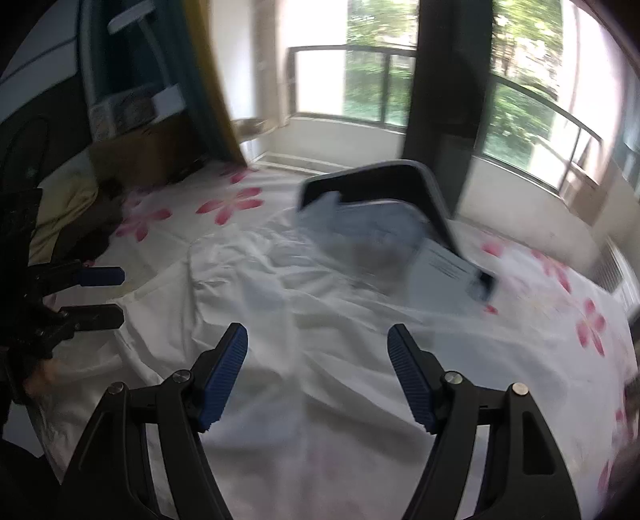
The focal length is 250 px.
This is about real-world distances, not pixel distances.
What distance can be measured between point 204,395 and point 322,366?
14.3 centimetres

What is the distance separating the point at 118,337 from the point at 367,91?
1.892 meters

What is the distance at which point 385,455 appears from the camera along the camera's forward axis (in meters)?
0.140

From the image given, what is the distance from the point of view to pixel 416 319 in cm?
20.6

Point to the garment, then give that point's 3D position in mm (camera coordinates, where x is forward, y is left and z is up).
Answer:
[320,320], at (222, -2, -50)

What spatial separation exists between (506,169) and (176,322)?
6.234ft

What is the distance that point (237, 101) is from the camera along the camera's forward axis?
140.3cm

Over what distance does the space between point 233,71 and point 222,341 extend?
6.072 feet

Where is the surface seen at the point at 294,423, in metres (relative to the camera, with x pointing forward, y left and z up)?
(0.163, 0.019, -0.122)

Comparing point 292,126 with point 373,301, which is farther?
point 292,126

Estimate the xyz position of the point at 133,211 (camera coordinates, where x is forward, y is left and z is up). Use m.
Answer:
(0.362, 0.353, 0.104)

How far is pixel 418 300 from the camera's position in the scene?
0.712 ft

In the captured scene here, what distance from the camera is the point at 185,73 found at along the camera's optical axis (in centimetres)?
30.5

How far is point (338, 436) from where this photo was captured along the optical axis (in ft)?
0.506

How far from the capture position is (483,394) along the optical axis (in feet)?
0.213

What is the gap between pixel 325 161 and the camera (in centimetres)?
182.1

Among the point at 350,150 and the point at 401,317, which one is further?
the point at 350,150

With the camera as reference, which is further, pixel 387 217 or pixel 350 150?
pixel 350 150
